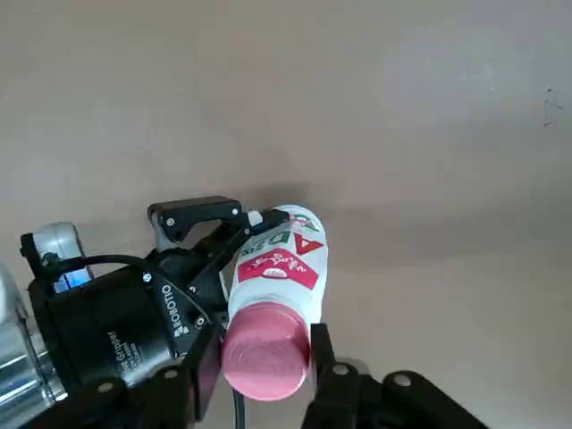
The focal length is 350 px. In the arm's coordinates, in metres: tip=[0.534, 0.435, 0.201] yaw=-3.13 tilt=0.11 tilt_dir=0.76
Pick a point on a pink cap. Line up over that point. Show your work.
Pink cap: at (266, 353)
Going straight down, the gripper lands at: (268, 337)
Offset right in the image ≈ 0.000 m
Offset up in the image ≈ -0.003 m
Image right, in the arm's axes = (cos(yaw), sin(yaw)) = (cos(-3.13), sin(-3.13)) = (-1.000, -0.012)
Image up, in the arm's axes = (-sin(yaw), cos(yaw)) = (0.012, -1.000)
Move = offset right × image right + offset up × image up = 0.000 × (-1.000, -0.012) + (-0.003) × (0.012, -1.000) = (0.000, 0.003) m
Target = tip + move = (0.534, 0.435) + (0.000, 0.003) = (0.534, 0.438) m
Distance to move = √(0.000² + 0.003²) = 0.003 m
Lined up already (within 0.02 m)? 0.003 < 0.02, so yes
